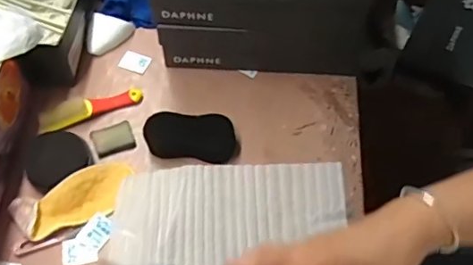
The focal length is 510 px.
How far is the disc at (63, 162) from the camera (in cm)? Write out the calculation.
Opposite edges: (25, 176), (84, 139)
Actual span: about 9.6 cm
Apparent span = sqrt((84 - 25)^2 + (176 - 139)^2) = 70 px
Distance from the camera = focal length * actual span / apparent span = 510 * 9.6 / 70 = 69.9 cm
